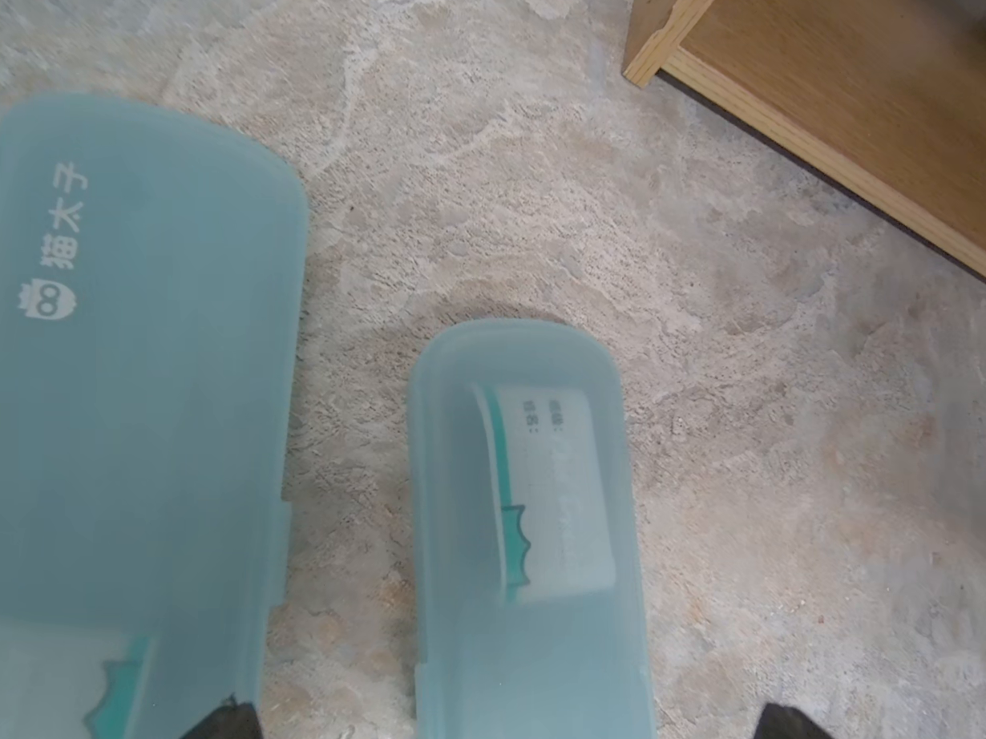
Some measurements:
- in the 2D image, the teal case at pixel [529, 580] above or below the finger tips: above
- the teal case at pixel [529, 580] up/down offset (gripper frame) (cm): 2.7 down
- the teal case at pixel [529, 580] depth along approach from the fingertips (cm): 6.2
